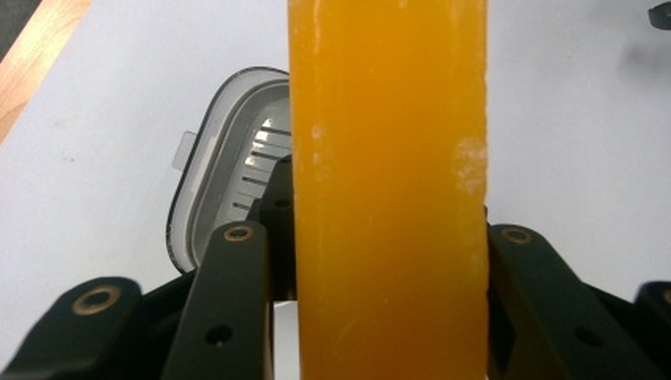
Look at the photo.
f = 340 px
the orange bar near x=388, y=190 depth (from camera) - 67mm
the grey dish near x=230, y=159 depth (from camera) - 203mm
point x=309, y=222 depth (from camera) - 69mm
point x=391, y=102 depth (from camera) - 67mm
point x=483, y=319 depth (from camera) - 70mm
